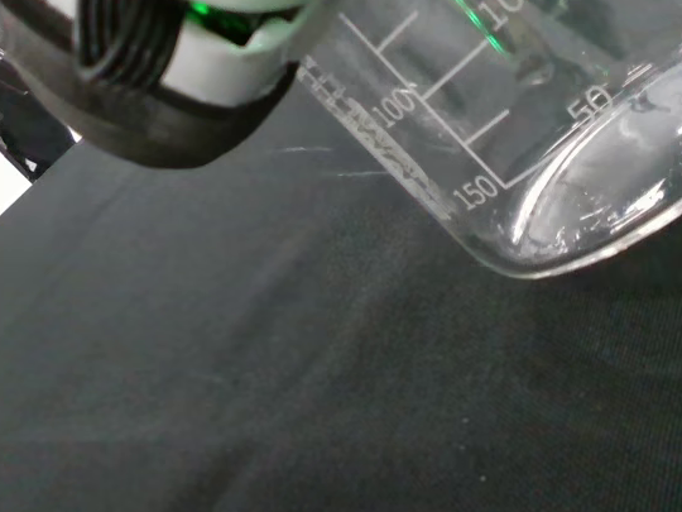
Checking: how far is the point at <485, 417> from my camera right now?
134 mm

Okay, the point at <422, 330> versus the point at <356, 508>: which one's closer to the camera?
the point at <356, 508>

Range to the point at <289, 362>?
187 mm

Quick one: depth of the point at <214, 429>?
184 mm

